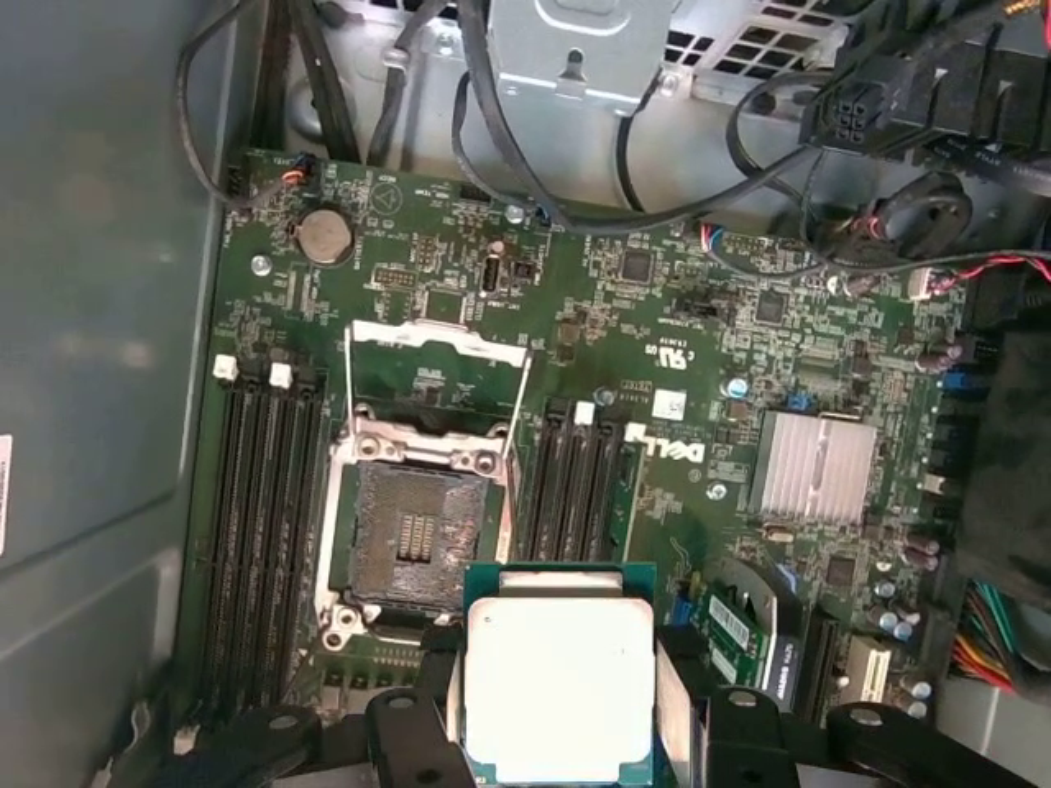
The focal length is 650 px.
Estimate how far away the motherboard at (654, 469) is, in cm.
27.7
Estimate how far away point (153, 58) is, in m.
0.194
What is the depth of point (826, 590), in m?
0.286
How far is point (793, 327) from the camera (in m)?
0.275
